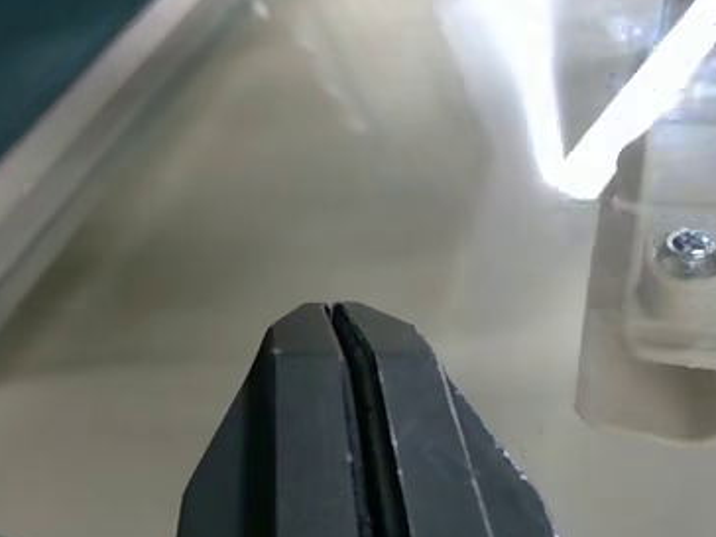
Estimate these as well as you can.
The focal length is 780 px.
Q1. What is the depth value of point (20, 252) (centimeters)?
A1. ~16.5cm.

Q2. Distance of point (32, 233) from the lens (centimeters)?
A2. ~16.8cm.

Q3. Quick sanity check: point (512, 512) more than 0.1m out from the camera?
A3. No.

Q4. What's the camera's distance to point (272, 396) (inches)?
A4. ~2.7in.

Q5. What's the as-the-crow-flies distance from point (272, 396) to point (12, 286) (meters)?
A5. ~0.115m.

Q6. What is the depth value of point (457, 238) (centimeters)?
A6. ~21.1cm.

